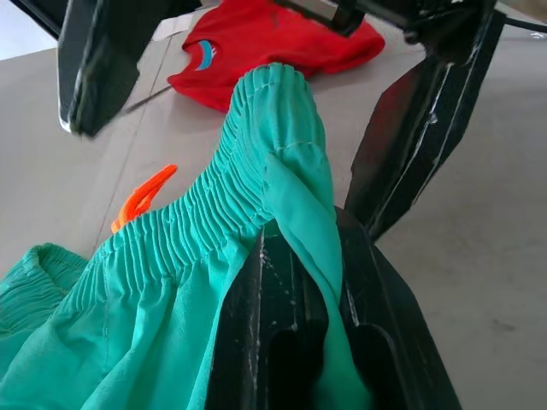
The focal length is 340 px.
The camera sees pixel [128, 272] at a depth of 12.0 centimeters.
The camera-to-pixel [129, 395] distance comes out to 9.0 centimeters.
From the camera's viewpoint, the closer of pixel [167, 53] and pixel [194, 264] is pixel [194, 264].
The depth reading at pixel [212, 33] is 36.2 centimeters.
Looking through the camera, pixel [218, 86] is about 28.7 centimeters away.
